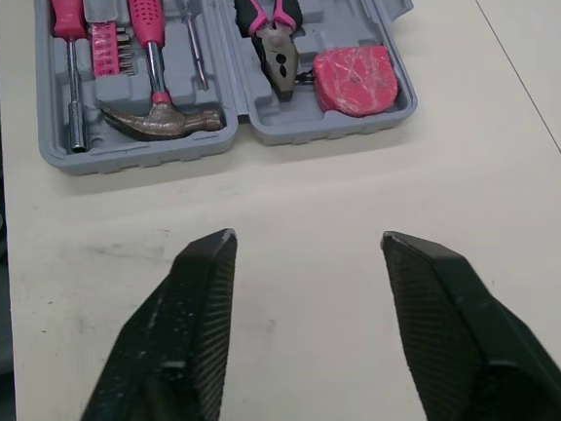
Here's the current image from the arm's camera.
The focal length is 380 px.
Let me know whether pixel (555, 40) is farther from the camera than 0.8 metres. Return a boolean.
False
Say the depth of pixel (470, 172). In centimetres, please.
27.6
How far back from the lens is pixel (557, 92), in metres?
0.313
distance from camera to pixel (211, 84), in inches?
10.2
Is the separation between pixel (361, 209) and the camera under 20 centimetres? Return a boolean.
False
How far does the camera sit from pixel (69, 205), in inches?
9.3
